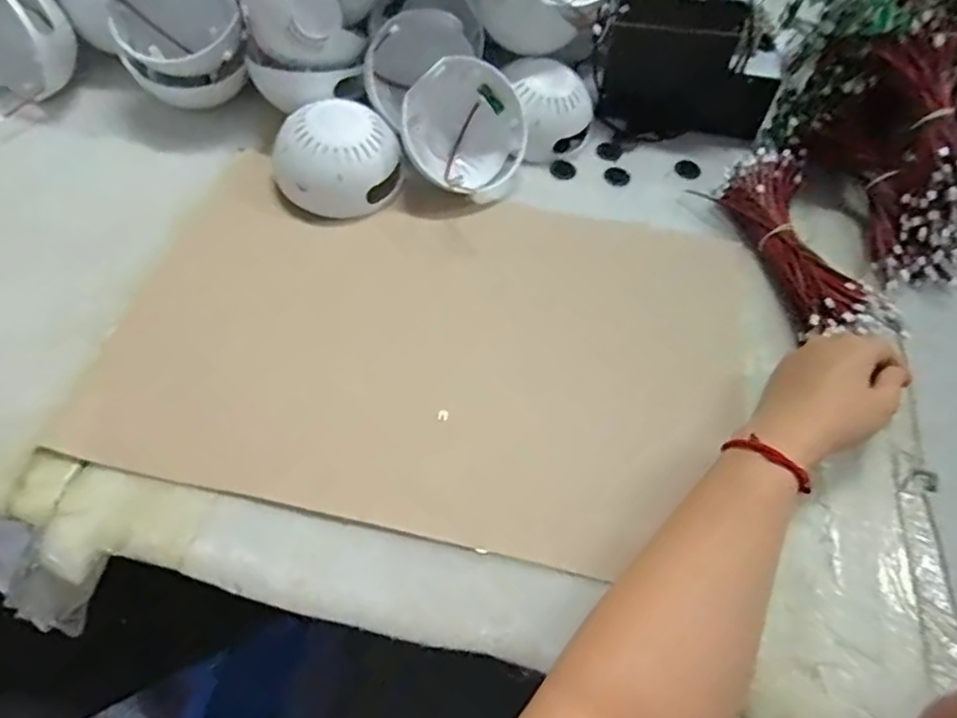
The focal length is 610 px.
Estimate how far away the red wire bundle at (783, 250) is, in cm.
54.9
